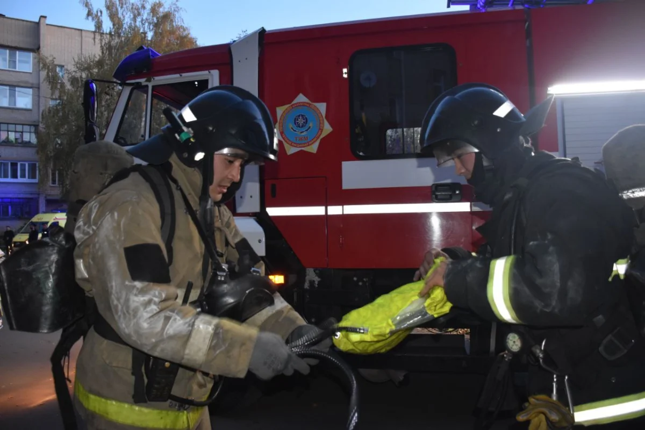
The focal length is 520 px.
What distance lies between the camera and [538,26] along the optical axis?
3879mm

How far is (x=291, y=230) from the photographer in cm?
418

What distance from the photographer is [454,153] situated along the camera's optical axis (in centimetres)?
238

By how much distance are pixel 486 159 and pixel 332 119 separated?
205cm

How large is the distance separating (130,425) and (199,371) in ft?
0.94

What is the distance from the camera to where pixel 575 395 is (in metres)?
1.97

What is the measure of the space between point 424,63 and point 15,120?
127 feet

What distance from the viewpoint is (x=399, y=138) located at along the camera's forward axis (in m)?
4.12

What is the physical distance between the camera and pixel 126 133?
4820mm

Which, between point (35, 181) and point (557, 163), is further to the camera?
point (35, 181)

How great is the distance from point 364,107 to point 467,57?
867mm

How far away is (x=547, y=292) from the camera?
1.77 meters

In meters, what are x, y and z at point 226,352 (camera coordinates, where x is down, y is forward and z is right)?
(0.44, 1.68, -0.31)

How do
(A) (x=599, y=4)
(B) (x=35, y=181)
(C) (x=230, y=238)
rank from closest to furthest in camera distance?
1. (C) (x=230, y=238)
2. (A) (x=599, y=4)
3. (B) (x=35, y=181)

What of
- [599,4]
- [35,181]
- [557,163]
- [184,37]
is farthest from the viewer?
[35,181]

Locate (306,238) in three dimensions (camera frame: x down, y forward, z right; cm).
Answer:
(19, 415, -13)

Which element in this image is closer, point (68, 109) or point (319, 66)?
point (319, 66)

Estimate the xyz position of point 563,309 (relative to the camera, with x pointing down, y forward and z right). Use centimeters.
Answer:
(32, 176, 81)

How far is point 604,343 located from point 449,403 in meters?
2.92

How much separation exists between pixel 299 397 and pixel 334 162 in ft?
7.21

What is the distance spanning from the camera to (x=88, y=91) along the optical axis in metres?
4.50

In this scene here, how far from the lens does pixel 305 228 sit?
4.15 meters

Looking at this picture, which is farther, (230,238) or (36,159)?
(36,159)
